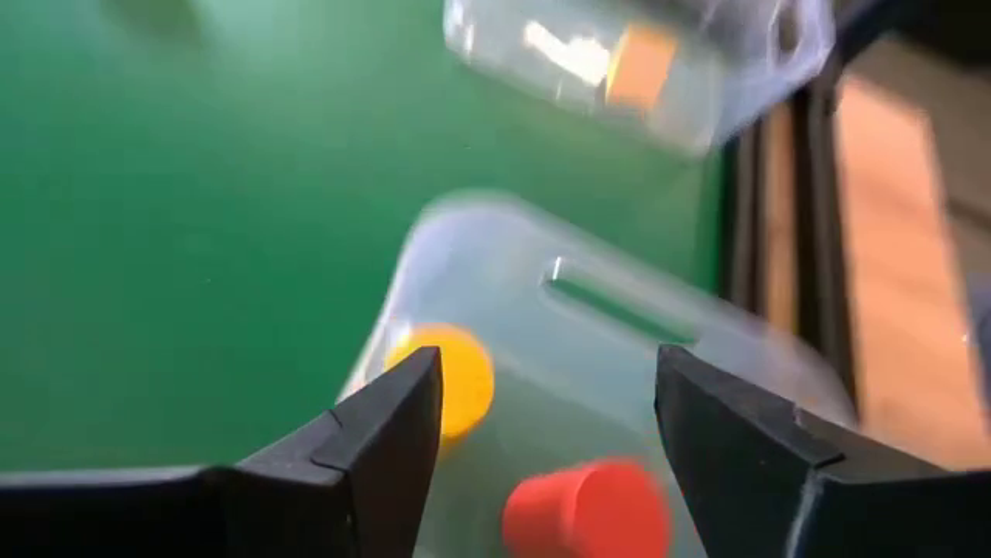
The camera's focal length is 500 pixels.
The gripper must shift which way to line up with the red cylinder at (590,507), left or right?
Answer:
right
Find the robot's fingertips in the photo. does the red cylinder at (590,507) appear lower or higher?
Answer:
lower
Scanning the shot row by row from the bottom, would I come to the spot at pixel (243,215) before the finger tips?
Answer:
no
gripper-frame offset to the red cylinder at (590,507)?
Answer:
right by 13 mm, down by 53 mm and forward by 12 mm
